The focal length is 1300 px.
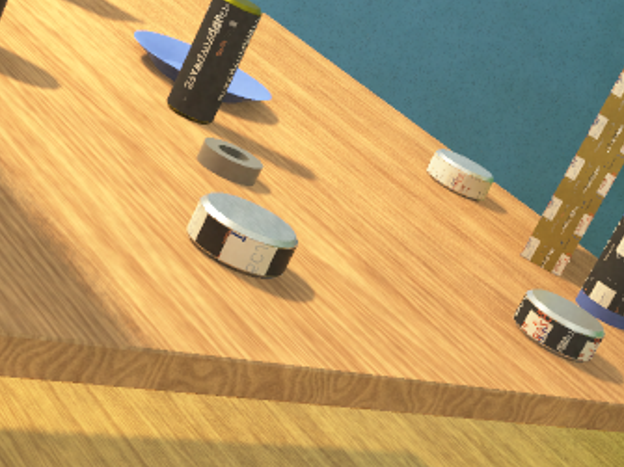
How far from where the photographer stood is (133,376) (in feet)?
2.68

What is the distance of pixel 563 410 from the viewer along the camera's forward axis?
1109 mm

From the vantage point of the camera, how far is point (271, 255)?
3.330ft

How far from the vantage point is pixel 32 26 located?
1437 mm

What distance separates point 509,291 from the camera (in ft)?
4.41

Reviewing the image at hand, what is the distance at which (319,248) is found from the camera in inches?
46.21

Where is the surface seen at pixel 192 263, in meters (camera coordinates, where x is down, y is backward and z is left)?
(0.023, -0.990, 0.090)

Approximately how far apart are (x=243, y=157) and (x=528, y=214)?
1.980 ft

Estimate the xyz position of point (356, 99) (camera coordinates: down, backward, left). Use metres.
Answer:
(-0.200, -1.956, -0.067)

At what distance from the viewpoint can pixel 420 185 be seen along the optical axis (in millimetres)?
1614

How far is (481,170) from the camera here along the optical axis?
1696mm

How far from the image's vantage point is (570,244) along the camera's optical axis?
1494 mm

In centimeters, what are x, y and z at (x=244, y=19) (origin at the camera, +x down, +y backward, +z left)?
(-21.8, -134.7, 6.8)
